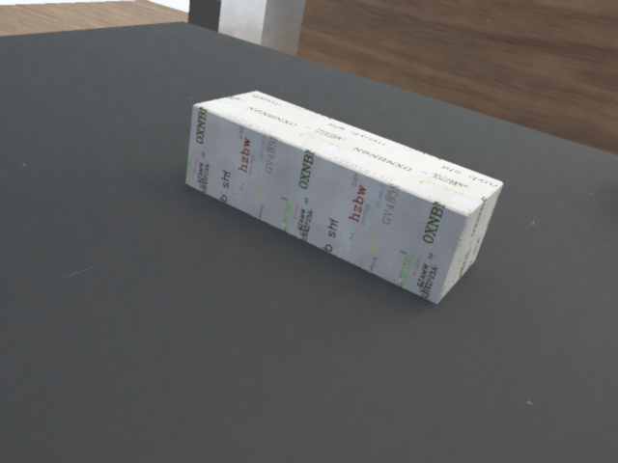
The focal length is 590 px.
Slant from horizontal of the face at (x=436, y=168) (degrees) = 0
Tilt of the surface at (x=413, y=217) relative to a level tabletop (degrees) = 90
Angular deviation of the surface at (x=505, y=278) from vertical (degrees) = 90
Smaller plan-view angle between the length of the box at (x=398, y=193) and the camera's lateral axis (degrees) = 33
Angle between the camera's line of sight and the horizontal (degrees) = 28
